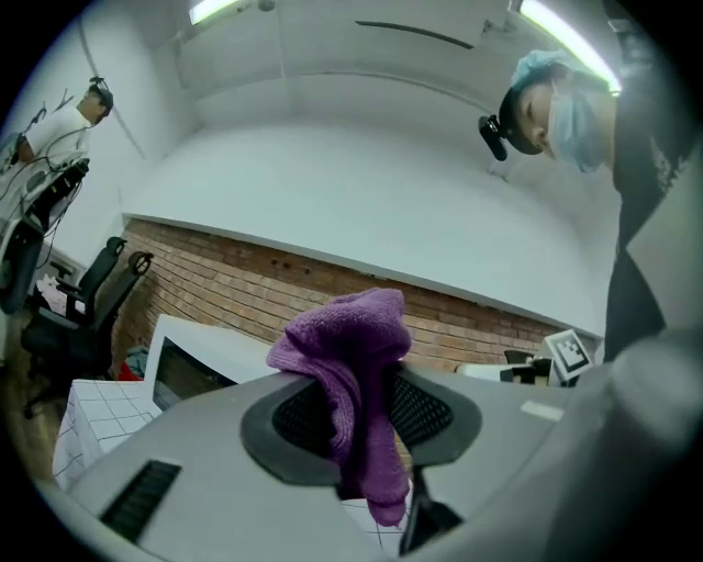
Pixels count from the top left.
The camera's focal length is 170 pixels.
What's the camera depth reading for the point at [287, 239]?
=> About 0.725 m.
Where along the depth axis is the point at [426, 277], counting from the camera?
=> About 0.694 m.
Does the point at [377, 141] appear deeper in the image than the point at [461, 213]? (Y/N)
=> Y.
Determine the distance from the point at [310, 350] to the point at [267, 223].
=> About 0.851 m.
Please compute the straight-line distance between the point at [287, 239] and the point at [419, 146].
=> About 1.377 m.
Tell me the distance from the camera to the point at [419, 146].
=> About 1.159 m.
